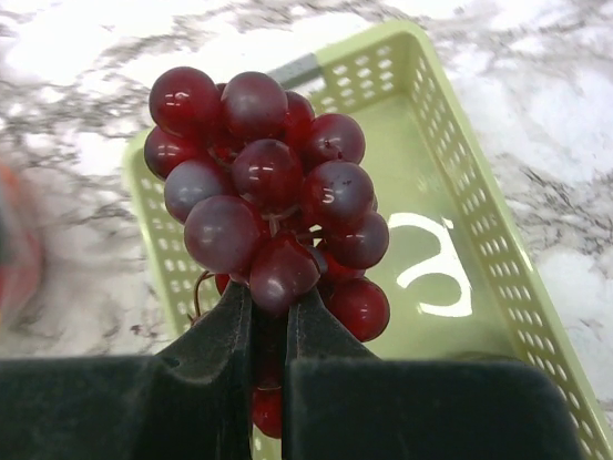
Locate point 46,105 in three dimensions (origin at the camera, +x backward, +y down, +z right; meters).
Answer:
(-0.409, -0.120, -0.252)

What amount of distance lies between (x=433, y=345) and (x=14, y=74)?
46.4cm

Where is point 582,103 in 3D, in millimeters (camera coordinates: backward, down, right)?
(-314, -92, 200)

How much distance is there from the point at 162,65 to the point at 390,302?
0.287 meters

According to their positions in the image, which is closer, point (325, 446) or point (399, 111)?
point (325, 446)

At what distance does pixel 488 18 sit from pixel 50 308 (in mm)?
440

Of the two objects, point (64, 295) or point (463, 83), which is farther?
point (64, 295)

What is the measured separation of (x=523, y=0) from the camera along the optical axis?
33.1 centimetres

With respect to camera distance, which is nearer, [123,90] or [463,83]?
[463,83]

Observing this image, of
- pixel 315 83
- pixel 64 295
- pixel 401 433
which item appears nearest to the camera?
pixel 401 433

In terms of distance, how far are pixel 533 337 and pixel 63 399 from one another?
0.280 m

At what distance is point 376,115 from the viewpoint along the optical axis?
340 millimetres

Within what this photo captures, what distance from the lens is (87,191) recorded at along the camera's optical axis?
0.388 meters

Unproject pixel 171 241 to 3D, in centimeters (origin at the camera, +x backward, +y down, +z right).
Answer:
(-29.3, 0.7, -9.2)

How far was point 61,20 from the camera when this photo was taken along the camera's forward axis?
1.373ft

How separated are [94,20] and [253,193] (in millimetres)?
400

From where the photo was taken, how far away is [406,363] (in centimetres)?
3.4

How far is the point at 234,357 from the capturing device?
0.077 meters

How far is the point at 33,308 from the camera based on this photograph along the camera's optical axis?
0.384 metres

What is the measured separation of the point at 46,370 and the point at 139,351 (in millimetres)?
358

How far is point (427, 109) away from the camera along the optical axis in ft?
0.988

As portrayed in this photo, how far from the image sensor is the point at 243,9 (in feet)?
1.241

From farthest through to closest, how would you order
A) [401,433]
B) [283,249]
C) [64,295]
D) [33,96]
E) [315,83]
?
[33,96] → [64,295] → [315,83] → [283,249] → [401,433]
